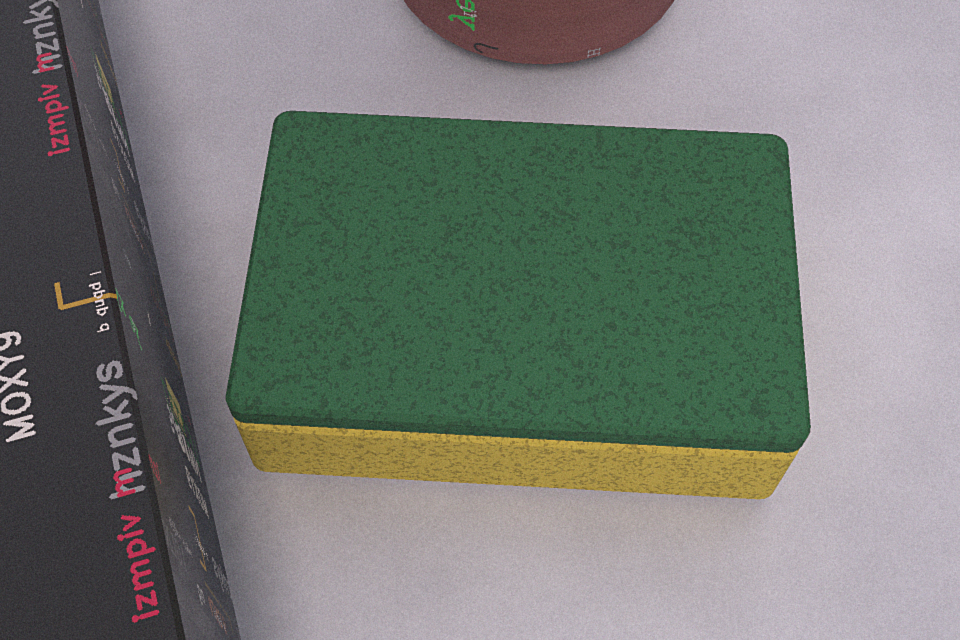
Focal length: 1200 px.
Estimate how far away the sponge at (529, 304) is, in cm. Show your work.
Real size ≈ 9.4 cm
Endpoints: (244, 290), (801, 318)
Size in pixels = sqrt((801 - 244)^2 + (318 - 290)^2) = 558 px
Depth = focal length * real size / size in pixels = 1200 * 9.4 / 558 = 20.2 cm
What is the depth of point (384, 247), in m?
0.21
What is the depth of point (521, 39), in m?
0.25
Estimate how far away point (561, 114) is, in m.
0.26
